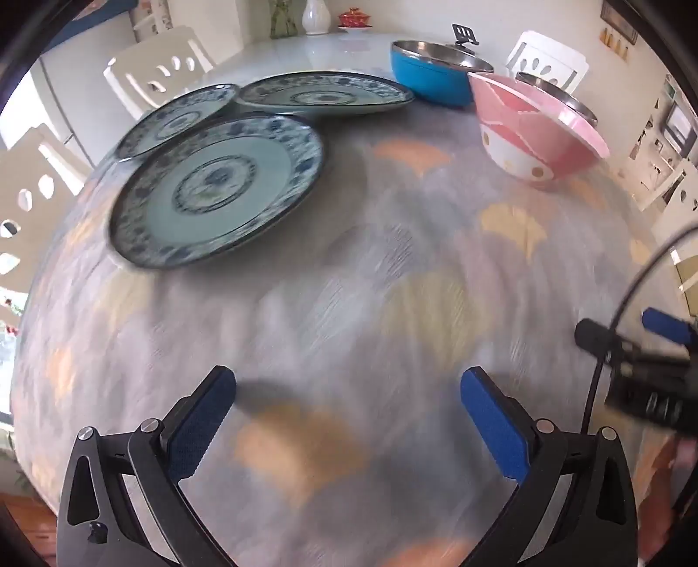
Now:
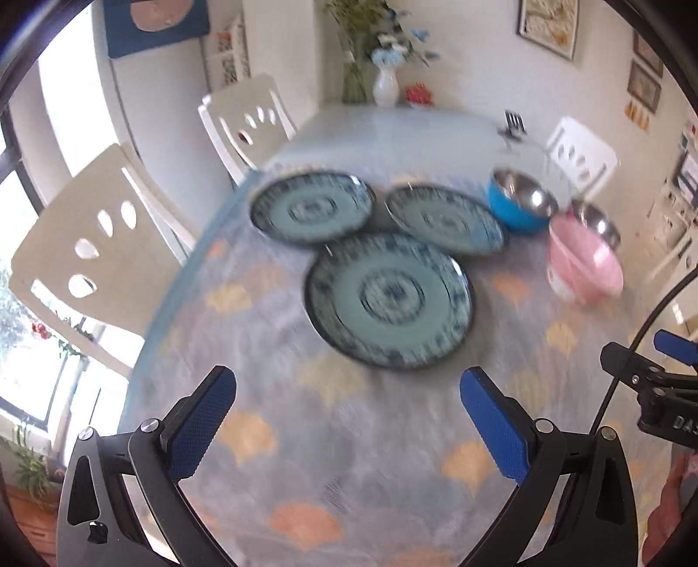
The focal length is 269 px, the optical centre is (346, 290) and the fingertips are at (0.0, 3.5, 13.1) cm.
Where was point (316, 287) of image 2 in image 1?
[136, 193]
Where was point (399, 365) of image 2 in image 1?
[183, 262]
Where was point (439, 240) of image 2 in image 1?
[303, 113]
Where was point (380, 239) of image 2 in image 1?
[224, 128]
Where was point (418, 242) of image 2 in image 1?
[271, 118]
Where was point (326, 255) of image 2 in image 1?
[155, 159]
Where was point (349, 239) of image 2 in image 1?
[187, 137]
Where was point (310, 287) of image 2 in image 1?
[125, 197]
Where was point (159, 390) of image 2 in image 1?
[28, 336]
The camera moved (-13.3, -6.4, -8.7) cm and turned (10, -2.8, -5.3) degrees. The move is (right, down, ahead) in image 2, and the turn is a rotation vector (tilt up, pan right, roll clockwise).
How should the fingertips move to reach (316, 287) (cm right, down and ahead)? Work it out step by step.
Same point in image 1: (136, 193)
Lens distortion: too large to triangulate
Depth by eye ≈ 26.9 cm
Right of the camera = (x - centre x) · depth / focal length = (316 - 346) · 26.9 / 269 = -3.0 cm
Down from the camera = (y - centre y) · depth / focal length = (287 - 290) · 26.9 / 269 = -0.3 cm
Offset = (right, down, depth) - fingertips = (-3.0, -0.3, 26.9) - (0.0, 3.5, 13.1) = (-3.0, -3.8, 13.8) cm
Is that point where the fingertips would close? no
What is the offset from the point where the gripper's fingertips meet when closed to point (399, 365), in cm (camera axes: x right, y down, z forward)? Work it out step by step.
Same point in image 1: (183, 262)
Lens distortion: too large to triangulate
Depth by eye ≈ 21.7 cm
Right of the camera ≈ 4.5 cm
Down from the camera ≈ 6.3 cm
Offset = (right, down, depth) - fingertips = (4.5, 6.3, 21.7) - (0.0, 3.5, 13.1) = (4.5, 2.8, 8.6) cm
Is that point where the fingertips would close? no
